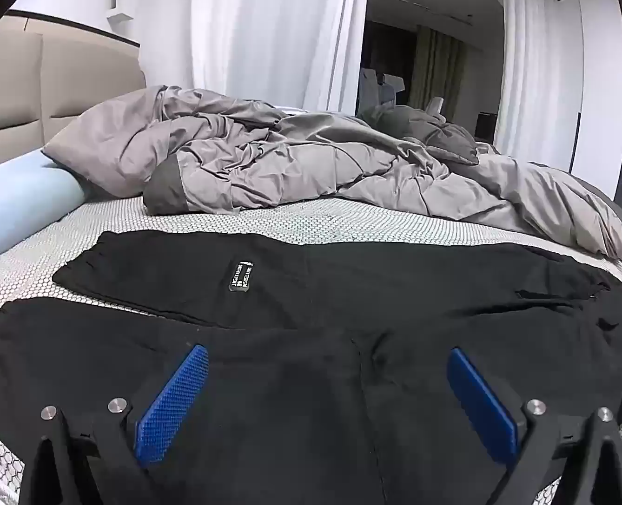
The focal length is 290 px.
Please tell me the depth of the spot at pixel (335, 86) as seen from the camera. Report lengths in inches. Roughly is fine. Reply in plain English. Approximately 67 inches.
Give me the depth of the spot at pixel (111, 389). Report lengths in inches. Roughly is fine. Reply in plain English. Maybe 7 inches.
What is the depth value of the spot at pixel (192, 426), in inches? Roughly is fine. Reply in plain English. About 6 inches.
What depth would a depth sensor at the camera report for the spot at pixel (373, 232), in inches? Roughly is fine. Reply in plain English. About 23 inches from the camera.
